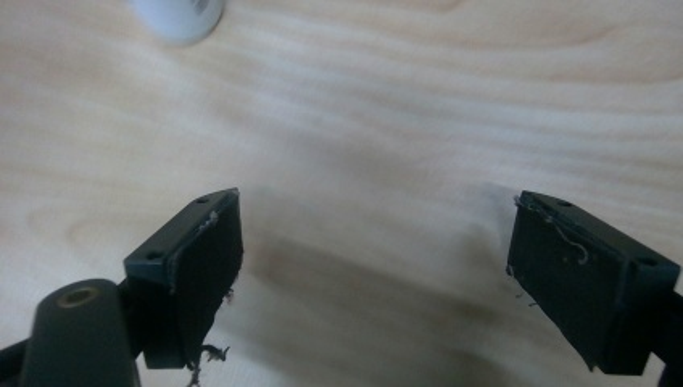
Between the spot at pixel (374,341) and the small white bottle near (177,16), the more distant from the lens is the small white bottle near (177,16).
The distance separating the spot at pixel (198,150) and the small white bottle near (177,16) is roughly 50 mm.
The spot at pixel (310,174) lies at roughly 116 mm from the camera.
